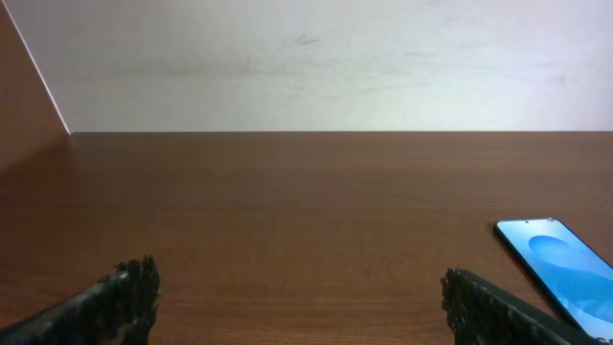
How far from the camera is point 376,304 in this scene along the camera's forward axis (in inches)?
11.09

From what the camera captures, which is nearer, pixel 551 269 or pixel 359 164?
pixel 551 269

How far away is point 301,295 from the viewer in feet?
0.959

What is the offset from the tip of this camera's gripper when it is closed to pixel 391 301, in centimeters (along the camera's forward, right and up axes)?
(18.8, 7.8, -8.4)

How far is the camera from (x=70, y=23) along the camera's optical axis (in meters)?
0.550

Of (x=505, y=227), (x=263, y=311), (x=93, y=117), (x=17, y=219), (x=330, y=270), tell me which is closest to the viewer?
(x=263, y=311)

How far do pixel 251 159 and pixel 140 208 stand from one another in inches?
7.38

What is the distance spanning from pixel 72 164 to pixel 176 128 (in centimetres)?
19.2

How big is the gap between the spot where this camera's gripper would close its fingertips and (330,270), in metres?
0.234

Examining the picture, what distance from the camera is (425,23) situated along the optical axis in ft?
1.689

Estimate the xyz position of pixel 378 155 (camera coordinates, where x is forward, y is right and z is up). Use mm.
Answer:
(531, 122, 30)

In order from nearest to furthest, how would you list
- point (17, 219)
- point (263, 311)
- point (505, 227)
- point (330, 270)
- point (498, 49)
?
point (263, 311) → point (330, 270) → point (505, 227) → point (17, 219) → point (498, 49)

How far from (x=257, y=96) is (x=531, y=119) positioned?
1.722 feet

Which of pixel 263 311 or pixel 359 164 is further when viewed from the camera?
pixel 359 164

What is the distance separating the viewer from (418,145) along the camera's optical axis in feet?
1.847

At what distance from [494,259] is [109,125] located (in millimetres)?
720

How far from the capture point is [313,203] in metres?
0.418

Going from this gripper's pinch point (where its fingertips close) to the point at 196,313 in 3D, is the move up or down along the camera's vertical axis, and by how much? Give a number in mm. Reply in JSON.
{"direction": "down", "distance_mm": 93}

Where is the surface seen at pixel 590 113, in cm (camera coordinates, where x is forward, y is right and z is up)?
(57.3, 52.7, 11.1)

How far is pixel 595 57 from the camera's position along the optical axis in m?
0.524

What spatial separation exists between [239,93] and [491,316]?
0.581 meters

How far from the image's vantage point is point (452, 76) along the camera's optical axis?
0.555 m

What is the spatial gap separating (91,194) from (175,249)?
205 millimetres

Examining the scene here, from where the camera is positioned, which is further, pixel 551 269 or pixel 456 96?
pixel 456 96

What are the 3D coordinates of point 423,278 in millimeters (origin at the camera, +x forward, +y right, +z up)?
(305, 115, -104)

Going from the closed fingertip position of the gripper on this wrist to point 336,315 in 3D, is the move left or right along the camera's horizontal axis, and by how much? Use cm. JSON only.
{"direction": "right", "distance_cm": 2.7}

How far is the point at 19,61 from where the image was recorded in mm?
561
